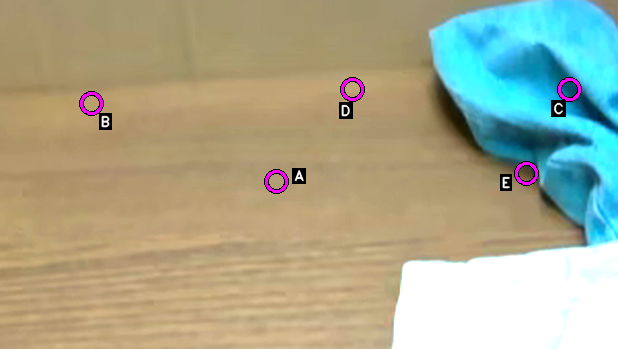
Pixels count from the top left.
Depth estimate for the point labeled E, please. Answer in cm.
46.5 centimetres
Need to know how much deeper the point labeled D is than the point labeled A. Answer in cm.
12.5 centimetres
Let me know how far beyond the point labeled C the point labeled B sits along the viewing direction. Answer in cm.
13.0 centimetres
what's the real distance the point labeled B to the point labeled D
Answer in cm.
23.4 centimetres
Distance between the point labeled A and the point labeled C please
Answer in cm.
19.9 centimetres
